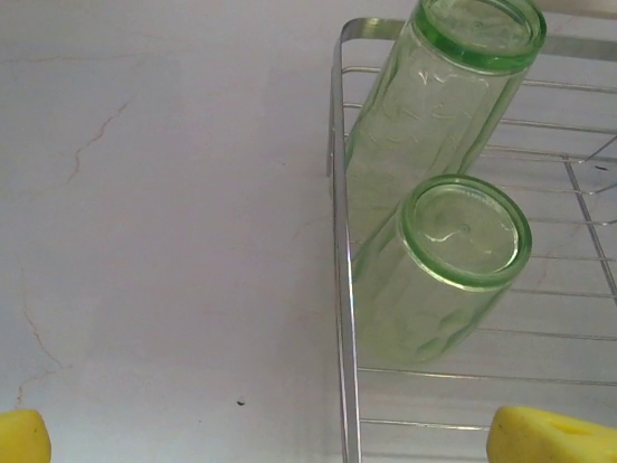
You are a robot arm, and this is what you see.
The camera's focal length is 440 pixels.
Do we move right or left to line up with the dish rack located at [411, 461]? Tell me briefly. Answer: For the dish rack, it's right.
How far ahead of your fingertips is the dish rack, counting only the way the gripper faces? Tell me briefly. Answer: That'd be 117 mm.
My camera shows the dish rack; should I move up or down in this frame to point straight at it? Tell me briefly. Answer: The answer is down.
